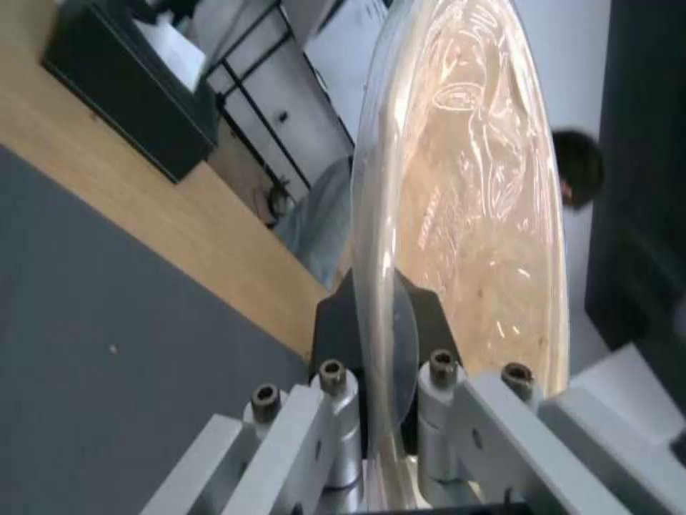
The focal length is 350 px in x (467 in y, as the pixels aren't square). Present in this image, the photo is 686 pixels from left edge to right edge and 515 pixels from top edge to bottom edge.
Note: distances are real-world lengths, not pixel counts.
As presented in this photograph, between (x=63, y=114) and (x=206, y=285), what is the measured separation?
0.24 metres

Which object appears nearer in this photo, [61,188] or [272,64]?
[61,188]

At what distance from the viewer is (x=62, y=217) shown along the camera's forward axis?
0.35 meters

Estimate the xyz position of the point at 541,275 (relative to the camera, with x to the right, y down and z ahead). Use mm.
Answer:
(98, 7, 168)

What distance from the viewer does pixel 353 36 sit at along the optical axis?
7.263 ft

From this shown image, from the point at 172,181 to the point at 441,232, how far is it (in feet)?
1.62

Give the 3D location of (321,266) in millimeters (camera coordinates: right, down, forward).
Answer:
(-62, 21, 1095)

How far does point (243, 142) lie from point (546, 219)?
8.605 feet

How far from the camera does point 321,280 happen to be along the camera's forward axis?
1087 millimetres

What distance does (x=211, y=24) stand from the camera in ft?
7.29

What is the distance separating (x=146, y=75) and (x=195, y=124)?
0.08m

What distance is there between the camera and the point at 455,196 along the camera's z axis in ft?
0.56

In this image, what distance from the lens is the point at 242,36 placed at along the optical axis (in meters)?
2.18

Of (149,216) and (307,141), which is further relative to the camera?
(307,141)

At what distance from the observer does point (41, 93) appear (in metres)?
0.39

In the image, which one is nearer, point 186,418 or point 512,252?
point 512,252

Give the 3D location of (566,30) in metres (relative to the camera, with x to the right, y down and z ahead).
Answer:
(1.595, -1.204, 2.414)

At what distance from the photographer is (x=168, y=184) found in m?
0.54

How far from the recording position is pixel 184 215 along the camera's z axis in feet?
1.78

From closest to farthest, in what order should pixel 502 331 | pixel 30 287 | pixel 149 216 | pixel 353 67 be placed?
pixel 502 331 < pixel 30 287 < pixel 149 216 < pixel 353 67

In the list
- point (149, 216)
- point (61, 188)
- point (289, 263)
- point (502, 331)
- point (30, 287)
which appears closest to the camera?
point (502, 331)

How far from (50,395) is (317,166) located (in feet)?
8.48

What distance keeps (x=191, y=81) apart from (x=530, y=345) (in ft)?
1.69
